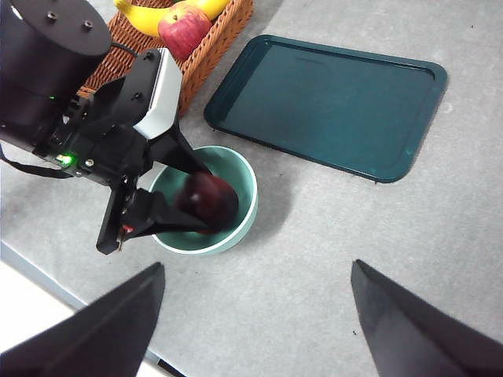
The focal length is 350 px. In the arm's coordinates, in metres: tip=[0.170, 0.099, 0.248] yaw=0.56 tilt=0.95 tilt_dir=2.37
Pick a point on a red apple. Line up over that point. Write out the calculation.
Red apple: at (184, 25)
Where the gripper would land: (337, 351)
Gap right in the image ≈ -0.146 m
Gap up in the image ≈ 0.381 m
Image right, in the arm's axes = (cos(yaw), sin(yaw)) = (cos(0.56), sin(0.56)) = (0.847, 0.531)
Image up, in the arm's axes = (-sin(yaw), cos(yaw)) = (-0.531, 0.847)
Move = gap right · image right + gap up · image up = -0.146 · (0.847, 0.531) + 0.381 · (-0.531, 0.847) = (-0.326, 0.245) m
Target = tip + move = (0.170, 0.099) + (-0.326, 0.245) = (-0.156, 0.344) m
Distance to move = √((-0.326)² + 0.245²) = 0.408 m
Lined up already (within 0.02 m)? 0.408 ≥ 0.02, so no
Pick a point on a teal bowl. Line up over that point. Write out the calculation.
Teal bowl: at (225, 162)
Where the gripper would land: (337, 351)
Gap right in the image ≈ -0.088 m
Gap up in the image ≈ 0.172 m
Image right, in the arm's axes = (cos(yaw), sin(yaw)) = (cos(0.56), sin(0.56)) = (0.847, 0.531)
Image up, in the arm's axes = (-sin(yaw), cos(yaw)) = (-0.531, 0.847)
Move = gap right · image right + gap up · image up = -0.088 · (0.847, 0.531) + 0.172 · (-0.531, 0.847) = (-0.166, 0.099) m
Target = tip + move = (0.170, 0.099) + (-0.166, 0.099) = (0.004, 0.198) m
Distance to move = √((-0.166)² + 0.099²) = 0.193 m
Lined up already (within 0.02 m)? 0.193 ≥ 0.02, so no
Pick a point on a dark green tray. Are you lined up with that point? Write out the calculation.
Dark green tray: at (348, 110)
Where the gripper would land: (337, 351)
Gap right in the image ≈ 0.042 m
Gap up in the image ≈ 0.257 m
Image right, in the arm's axes = (cos(yaw), sin(yaw)) = (cos(0.56), sin(0.56)) = (0.847, 0.531)
Image up, in the arm's axes = (-sin(yaw), cos(yaw)) = (-0.531, 0.847)
Move = gap right · image right + gap up · image up = 0.042 · (0.847, 0.531) + 0.257 · (-0.531, 0.847) = (-0.101, 0.240) m
Target = tip + move = (0.170, 0.099) + (-0.101, 0.240) = (0.069, 0.339) m
Distance to move = √((-0.101)² + 0.240²) = 0.260 m
Lined up (within 0.02 m)? 0.260 ≥ 0.02, so no
